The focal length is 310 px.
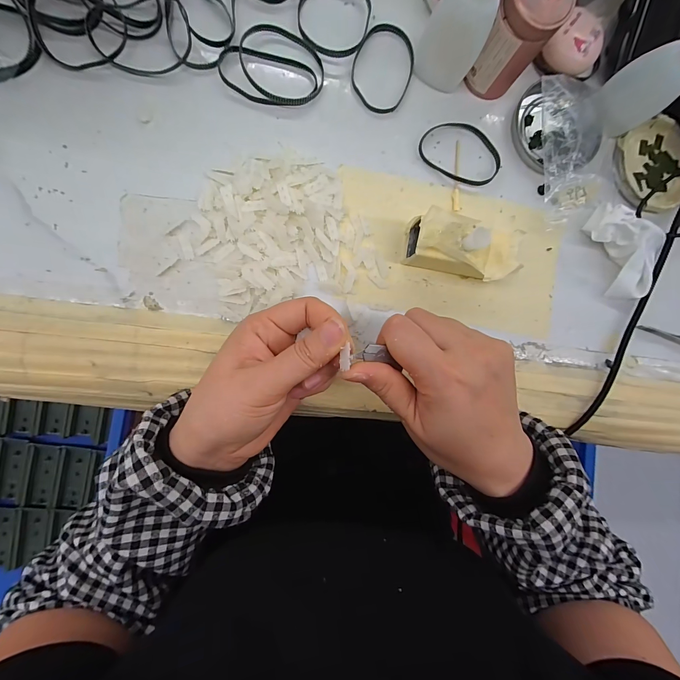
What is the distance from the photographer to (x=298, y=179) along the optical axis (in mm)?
237

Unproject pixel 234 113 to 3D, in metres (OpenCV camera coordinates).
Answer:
(-0.081, -0.173, 0.241)

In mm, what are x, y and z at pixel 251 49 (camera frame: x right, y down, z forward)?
(-67, -219, 237)

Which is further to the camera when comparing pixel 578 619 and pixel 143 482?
pixel 578 619

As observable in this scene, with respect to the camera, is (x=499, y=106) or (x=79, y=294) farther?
(x=499, y=106)

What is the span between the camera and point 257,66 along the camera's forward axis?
23.8cm

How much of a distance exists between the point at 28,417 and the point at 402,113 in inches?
25.72

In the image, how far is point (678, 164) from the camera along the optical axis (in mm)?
288

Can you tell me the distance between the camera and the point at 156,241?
23.6 cm

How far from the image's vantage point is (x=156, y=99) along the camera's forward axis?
235 mm

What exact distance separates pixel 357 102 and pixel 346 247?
0.386ft

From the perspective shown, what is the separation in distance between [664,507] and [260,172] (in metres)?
0.73

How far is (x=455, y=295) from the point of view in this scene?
26.8cm

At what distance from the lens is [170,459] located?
0.18m

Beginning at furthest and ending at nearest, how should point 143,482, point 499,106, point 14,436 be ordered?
point 14,436, point 499,106, point 143,482

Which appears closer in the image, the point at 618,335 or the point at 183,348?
the point at 183,348

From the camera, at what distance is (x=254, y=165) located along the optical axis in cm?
24.0

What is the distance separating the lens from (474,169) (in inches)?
10.56

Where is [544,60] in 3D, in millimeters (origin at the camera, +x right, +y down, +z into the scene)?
(174, -237, 267)

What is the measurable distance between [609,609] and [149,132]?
1.623 ft

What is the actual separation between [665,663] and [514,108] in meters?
0.43

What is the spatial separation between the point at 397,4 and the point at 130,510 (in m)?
0.40

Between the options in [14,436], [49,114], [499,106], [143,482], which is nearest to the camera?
[143,482]
